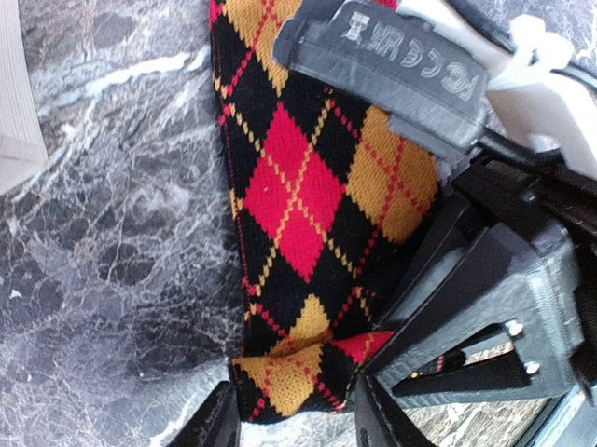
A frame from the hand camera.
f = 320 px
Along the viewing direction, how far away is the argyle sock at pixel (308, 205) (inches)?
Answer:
4.2 in
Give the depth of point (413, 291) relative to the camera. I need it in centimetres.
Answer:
10.3 cm
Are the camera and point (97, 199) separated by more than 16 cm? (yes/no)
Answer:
no
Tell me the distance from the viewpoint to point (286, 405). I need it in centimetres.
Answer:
8.8 cm
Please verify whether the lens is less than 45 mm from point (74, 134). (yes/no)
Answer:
no
